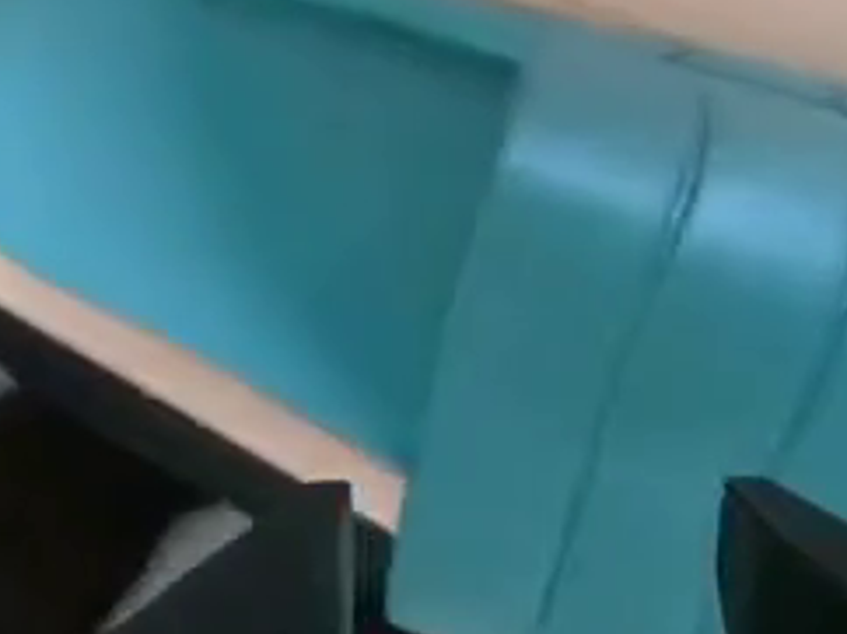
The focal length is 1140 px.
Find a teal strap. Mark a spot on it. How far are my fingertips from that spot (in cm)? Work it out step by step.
Where the fingertips would meet: at (551, 523), depth ≈ 10.9 cm
Teal strap: at (603, 141), depth ≈ 15.4 cm
Forward = object depth − fingertip depth = 15.4 − 10.9 = 4.5 cm
Right of the fingertips ≈ 1.1 cm
Down from the fingertips ≈ -4.4 cm
Straight-line distance = √(forward² + right² + down²) = √(4.5² + 1.1² + (-4.4)²) = 6.4 cm
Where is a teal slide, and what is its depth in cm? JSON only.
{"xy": [624, 271], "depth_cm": 15.3}
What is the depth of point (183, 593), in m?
0.08
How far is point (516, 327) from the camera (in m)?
0.16
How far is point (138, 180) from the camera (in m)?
0.23
